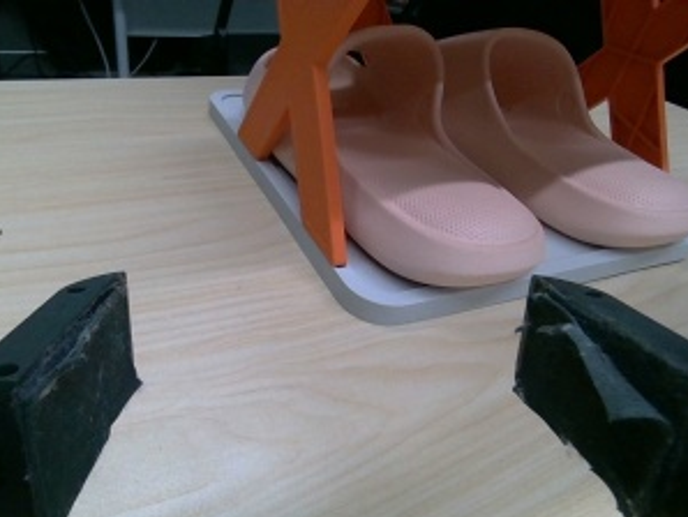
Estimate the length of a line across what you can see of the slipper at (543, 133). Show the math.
True span: about 16.7 cm
Opposite edges: (455, 37), (647, 246)
Span in the image = sqrt((647 - 455)^2 + (246 - 37)^2) = 284 px
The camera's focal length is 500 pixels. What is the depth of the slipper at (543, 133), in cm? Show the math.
Depth = focal length * true span / span in the image = 500 * 16.7 / 284 = 29.4 cm
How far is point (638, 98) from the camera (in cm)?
31.9
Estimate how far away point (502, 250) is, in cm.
21.8
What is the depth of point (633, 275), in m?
0.279
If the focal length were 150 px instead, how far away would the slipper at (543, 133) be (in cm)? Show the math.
Depth = focal length * true span / span in the image = 150 * 16.7 / 284 = 8.8 cm
